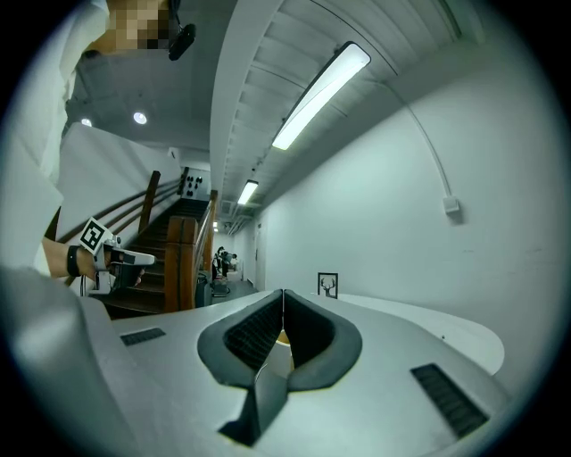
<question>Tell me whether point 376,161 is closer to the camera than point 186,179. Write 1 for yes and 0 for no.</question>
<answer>1</answer>
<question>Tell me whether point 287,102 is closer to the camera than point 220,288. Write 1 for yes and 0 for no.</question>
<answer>1</answer>
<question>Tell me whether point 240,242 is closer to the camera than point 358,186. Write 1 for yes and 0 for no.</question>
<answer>0</answer>
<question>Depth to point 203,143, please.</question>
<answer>9.4 ft</answer>
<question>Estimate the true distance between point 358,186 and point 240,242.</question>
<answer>13.8 ft</answer>
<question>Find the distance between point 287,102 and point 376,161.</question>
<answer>3.6 ft</answer>
